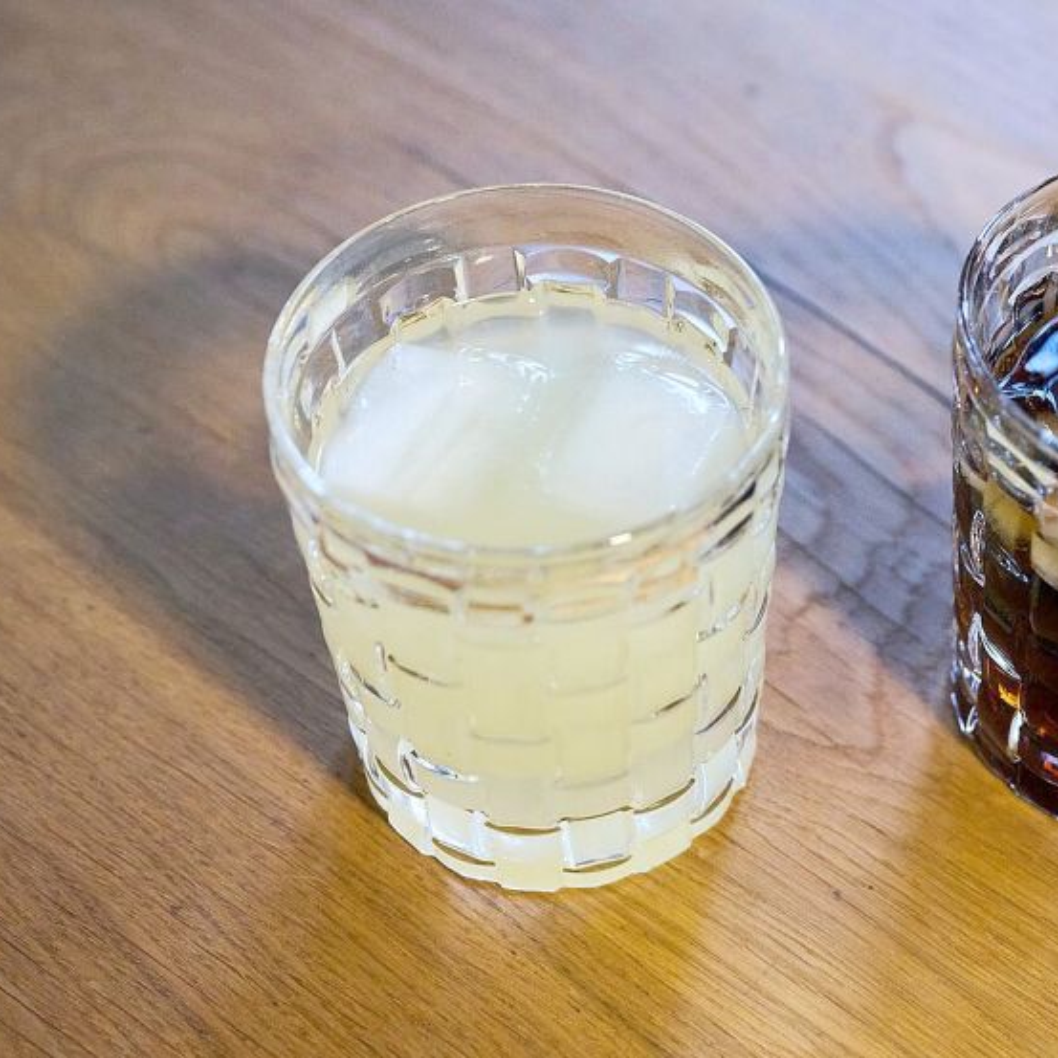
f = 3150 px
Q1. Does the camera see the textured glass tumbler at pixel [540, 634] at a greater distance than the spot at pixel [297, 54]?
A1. No

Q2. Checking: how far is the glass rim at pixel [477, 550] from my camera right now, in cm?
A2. Somewhere near 47.1 centimeters.

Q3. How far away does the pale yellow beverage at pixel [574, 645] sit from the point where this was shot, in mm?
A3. 492 millimeters or so.

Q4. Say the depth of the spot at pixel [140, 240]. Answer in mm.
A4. 636 millimeters, roughly.

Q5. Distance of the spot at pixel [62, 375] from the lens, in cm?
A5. Depth: 60.5 centimeters.

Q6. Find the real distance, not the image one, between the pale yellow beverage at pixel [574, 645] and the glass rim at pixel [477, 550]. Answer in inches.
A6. roughly 1.1 inches

